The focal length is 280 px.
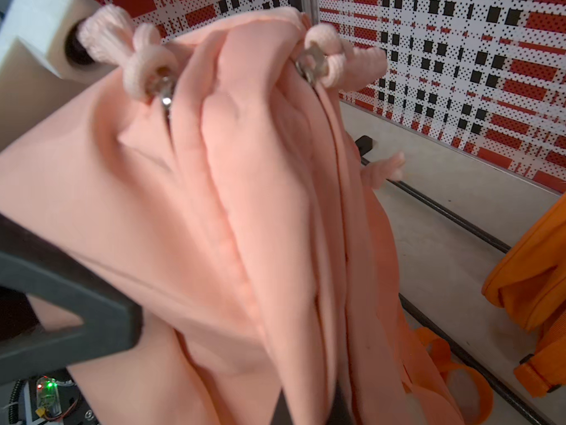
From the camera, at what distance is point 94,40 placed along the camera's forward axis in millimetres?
90

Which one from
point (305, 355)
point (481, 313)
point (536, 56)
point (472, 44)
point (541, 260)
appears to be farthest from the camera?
point (472, 44)

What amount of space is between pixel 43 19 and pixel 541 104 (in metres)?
0.667

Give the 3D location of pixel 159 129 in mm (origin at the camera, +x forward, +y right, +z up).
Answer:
(71, -30, 19)

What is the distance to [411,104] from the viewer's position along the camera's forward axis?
0.683m

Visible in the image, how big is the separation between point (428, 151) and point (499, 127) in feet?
0.451

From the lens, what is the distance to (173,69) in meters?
0.076

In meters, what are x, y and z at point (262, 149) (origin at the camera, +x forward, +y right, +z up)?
(0.063, -0.004, 0.013)

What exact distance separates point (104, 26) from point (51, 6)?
19 millimetres

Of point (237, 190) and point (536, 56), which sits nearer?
point (237, 190)

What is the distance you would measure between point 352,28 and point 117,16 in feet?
2.431

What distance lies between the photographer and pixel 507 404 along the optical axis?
315 mm

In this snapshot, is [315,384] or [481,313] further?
[481,313]

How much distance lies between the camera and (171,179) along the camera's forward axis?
7.3cm

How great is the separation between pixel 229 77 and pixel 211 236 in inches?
1.45

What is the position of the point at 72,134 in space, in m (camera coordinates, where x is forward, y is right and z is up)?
(0.077, -0.054, 0.019)

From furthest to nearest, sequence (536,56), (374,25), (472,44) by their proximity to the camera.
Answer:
(374,25) → (472,44) → (536,56)

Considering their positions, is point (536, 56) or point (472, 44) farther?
point (472, 44)

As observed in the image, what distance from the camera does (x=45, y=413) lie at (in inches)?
16.13

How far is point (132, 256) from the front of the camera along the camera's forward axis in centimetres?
7.3

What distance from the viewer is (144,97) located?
73mm

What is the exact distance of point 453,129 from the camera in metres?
0.632

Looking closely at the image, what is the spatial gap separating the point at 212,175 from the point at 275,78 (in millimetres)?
28
